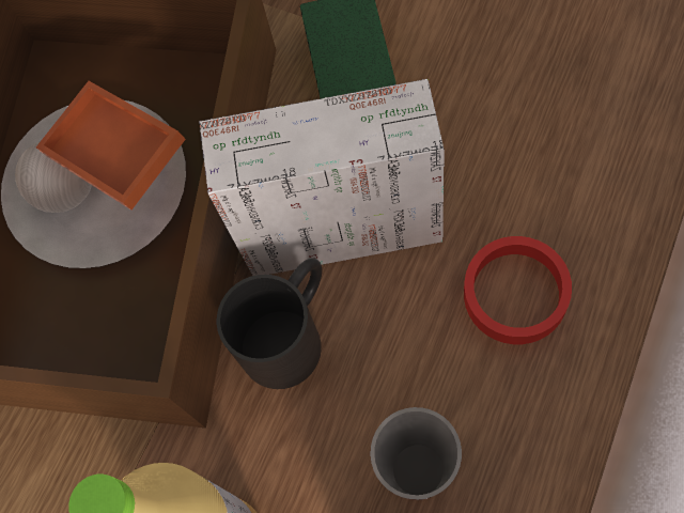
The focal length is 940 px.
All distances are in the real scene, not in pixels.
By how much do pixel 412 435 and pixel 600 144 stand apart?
0.33 meters

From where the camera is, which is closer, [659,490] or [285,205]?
[659,490]

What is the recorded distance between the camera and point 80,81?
944 mm

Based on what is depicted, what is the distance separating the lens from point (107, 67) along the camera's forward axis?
947mm

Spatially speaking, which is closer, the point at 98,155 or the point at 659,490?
the point at 659,490

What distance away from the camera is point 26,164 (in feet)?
2.75

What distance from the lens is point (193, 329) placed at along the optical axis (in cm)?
74.6

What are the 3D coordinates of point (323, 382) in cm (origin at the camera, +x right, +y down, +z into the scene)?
(-1.6, 10.9, 81.6)

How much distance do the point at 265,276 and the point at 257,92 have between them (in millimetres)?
209

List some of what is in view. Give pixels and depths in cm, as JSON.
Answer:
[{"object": "cup", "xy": [416, 453], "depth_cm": 78.2}, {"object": "mug", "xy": [273, 326], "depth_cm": 83.4}, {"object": "box", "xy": [328, 176], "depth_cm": 69.2}]

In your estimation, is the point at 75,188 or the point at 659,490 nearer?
the point at 659,490

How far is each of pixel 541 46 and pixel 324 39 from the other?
8.41 inches

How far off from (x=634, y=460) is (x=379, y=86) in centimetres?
39.8

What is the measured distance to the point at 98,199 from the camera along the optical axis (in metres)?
0.89

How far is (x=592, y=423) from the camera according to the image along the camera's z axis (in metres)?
0.78

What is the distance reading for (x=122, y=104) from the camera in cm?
81.4

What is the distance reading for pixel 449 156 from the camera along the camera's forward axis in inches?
34.72

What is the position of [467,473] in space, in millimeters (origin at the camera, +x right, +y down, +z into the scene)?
(104, 181, 776)
